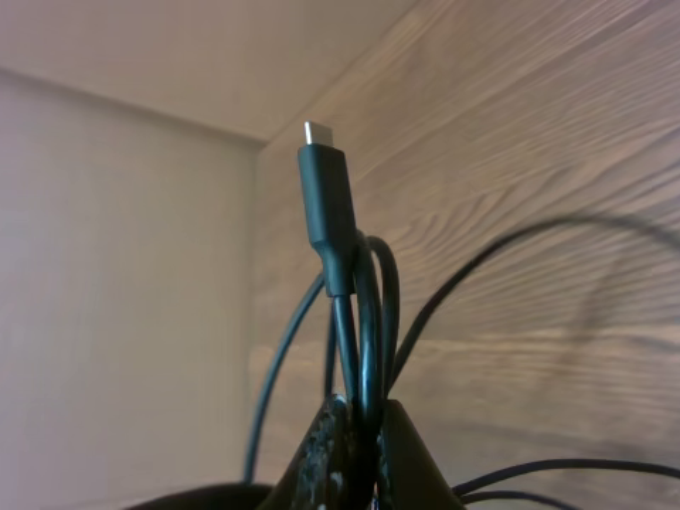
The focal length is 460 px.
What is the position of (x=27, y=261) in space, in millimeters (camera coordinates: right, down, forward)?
(-476, 10, 739)

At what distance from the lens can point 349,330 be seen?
0.312 ft

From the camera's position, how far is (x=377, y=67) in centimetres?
57.5

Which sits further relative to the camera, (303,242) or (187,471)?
(187,471)

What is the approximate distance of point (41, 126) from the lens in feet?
2.58

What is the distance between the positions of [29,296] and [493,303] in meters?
0.69

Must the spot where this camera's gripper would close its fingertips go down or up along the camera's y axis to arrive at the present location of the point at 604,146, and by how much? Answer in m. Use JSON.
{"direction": "up", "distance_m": 0.110}

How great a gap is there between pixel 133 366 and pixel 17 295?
197mm

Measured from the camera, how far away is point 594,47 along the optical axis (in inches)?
12.53

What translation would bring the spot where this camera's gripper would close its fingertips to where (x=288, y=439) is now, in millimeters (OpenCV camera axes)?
(-82, 238, 590)

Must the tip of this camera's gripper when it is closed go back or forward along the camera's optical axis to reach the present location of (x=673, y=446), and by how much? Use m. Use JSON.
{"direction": "forward", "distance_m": 0.156}

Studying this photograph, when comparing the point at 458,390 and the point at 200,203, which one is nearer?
the point at 458,390

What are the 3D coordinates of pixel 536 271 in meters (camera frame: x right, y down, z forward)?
(0.152, 0.013, 0.343)

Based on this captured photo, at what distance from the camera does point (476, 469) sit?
37.4 centimetres

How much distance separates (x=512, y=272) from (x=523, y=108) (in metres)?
0.14

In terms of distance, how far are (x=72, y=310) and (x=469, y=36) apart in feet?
2.29

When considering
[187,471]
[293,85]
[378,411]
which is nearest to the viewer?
[378,411]

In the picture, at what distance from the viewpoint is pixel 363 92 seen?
1.957 feet

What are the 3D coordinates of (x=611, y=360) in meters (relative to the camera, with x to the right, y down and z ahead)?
(0.178, 0.069, 0.287)

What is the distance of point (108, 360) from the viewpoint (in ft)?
2.49

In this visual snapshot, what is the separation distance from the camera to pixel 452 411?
40.4cm

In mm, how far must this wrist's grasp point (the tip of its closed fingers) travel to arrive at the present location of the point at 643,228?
266

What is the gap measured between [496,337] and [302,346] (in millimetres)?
361

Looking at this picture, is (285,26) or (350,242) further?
(285,26)

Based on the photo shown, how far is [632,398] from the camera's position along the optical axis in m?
0.27

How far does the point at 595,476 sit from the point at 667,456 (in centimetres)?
5.1

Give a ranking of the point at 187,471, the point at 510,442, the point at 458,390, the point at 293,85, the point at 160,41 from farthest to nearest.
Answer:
1. the point at 187,471
2. the point at 293,85
3. the point at 160,41
4. the point at 458,390
5. the point at 510,442
